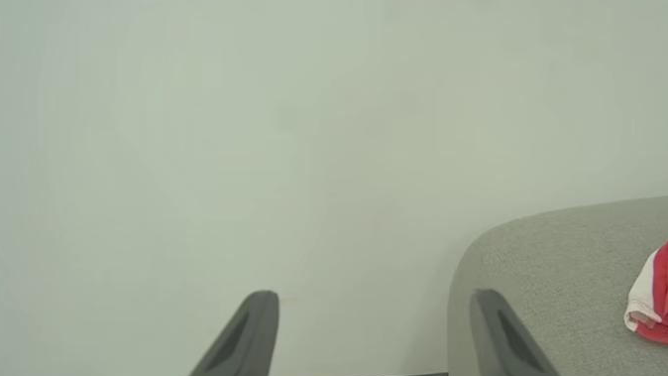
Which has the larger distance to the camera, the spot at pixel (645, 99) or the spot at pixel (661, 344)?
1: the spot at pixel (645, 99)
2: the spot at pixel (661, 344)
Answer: 1
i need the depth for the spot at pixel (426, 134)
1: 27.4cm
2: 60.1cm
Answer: 2
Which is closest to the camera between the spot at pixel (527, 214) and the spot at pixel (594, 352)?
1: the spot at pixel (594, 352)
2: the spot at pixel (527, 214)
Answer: 1
